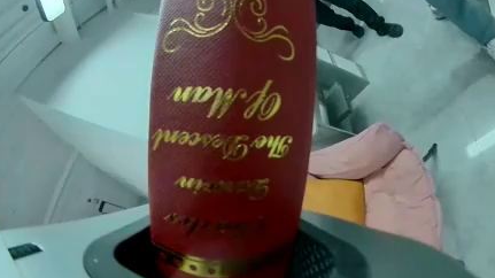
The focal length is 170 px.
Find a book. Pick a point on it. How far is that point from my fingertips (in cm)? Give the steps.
Where the fingertips would meet: pixel (218, 203), depth ≈ 10.7 cm
Book: pixel (229, 116), depth ≈ 4.8 cm
Ahead = object depth - fingertip depth = 4.8 - 10.7 = -5.9 cm
Right of the fingertips ≈ 0.7 cm
Down from the fingertips ≈ -5.4 cm
Distance = sqrt(ahead^2 + right^2 + down^2) = sqrt((-5.9)^2 + 0.7^2 + (-5.4)^2) = 8.0 cm
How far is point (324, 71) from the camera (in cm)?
119.3
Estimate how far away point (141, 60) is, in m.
1.31
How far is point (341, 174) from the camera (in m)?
0.65
